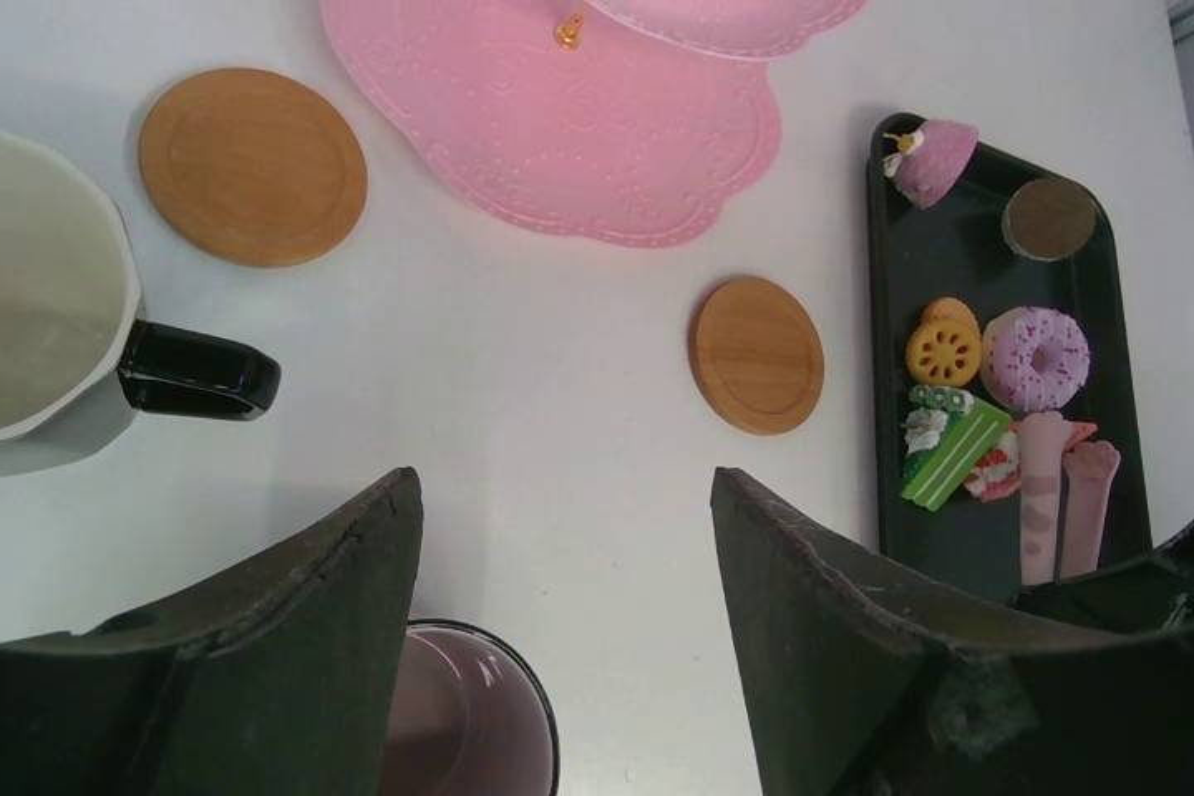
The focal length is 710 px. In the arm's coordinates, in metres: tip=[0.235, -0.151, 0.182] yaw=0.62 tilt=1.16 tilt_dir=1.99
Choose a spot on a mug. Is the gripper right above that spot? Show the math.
Mug: at (20, 357)
Where the gripper would land: (396, 530)
Offset right in the image ≈ -0.138 m
Offset up in the image ≈ 0.057 m
Image right, in the arm's axes = (cos(yaw), sin(yaw)) = (cos(0.62), sin(0.62)) = (0.814, 0.581)
Image up, in the arm's axes = (-sin(yaw), cos(yaw)) = (-0.581, 0.814)
Move = offset right × image right + offset up × image up = -0.138 × (0.814, 0.581) + 0.057 × (-0.581, 0.814) = (-0.145, -0.034) m
Goal = tip + move = (0.235, -0.151) + (-0.145, -0.034) = (0.090, -0.185) m
Length of the move = √((-0.145)² + (-0.034)²) = 0.149 m
Lined up (within 0.02 m)? 0.149 ≥ 0.02, so no
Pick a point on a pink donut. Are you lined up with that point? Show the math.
Pink donut: at (1037, 357)
Where the gripper would land: (396, 530)
Offset right in the image ≈ 0.403 m
Offset up in the image ≈ 0.119 m
Image right, in the arm's axes = (cos(yaw), sin(yaw)) = (cos(0.62), sin(0.62)) = (0.814, 0.581)
Image up, in the arm's axes = (-sin(yaw), cos(yaw)) = (-0.581, 0.814)
Move = offset right × image right + offset up × image up = 0.403 × (0.814, 0.581) + 0.119 × (-0.581, 0.814) = (0.259, 0.331) m
Goal = tip + move = (0.235, -0.151) + (0.259, 0.331) = (0.494, 0.180) m
Length of the move = √(0.259² + 0.331²) = 0.420 m
Lined up (within 0.02 m)? 0.420 ≥ 0.02, so no
